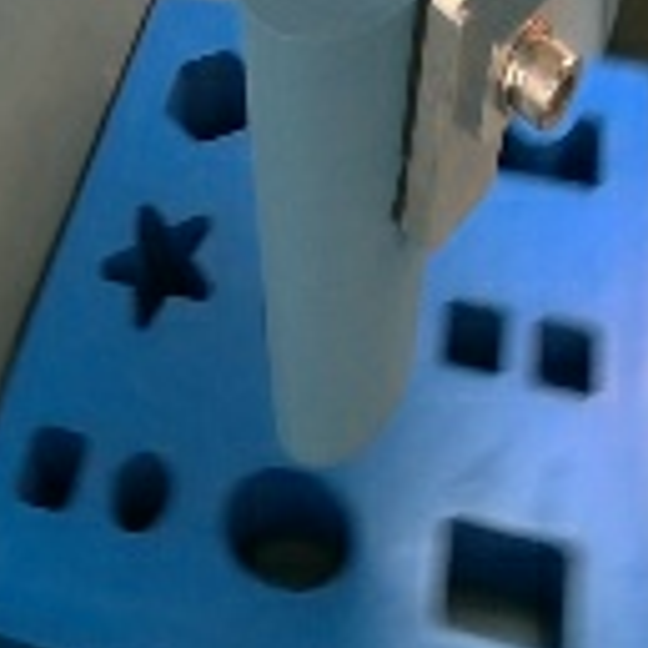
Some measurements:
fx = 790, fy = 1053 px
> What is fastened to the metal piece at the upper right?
A shiny metal bolt is fastened to it.
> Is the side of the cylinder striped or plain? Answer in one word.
Plain
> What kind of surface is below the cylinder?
A blue board with shaped holes
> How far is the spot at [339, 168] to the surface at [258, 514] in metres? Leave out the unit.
0.173
